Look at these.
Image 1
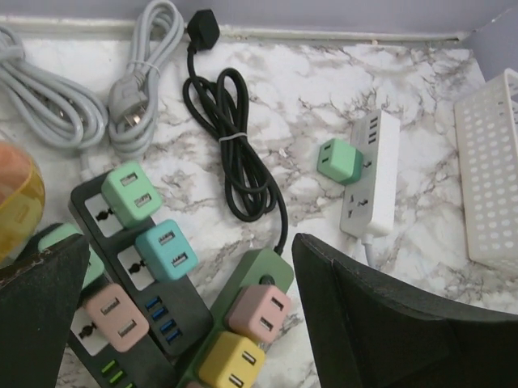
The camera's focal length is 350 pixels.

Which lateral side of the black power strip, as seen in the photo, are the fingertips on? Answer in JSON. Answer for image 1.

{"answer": "right"}

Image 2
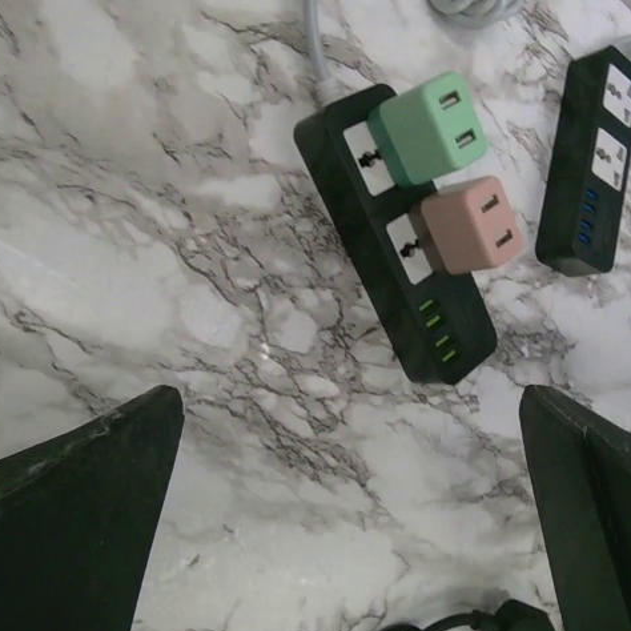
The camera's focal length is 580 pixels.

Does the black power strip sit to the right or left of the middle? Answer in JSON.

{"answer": "right"}

